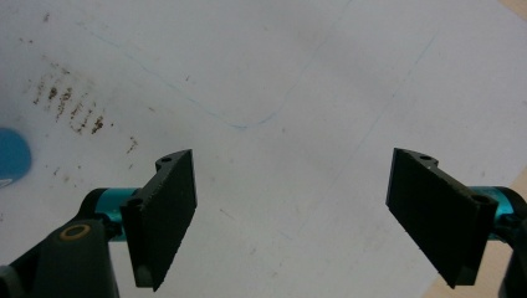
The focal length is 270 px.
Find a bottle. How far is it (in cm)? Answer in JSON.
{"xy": [13, 155], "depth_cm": 21.6}
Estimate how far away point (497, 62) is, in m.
0.217
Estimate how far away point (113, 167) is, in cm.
22.8
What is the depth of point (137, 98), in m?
0.224
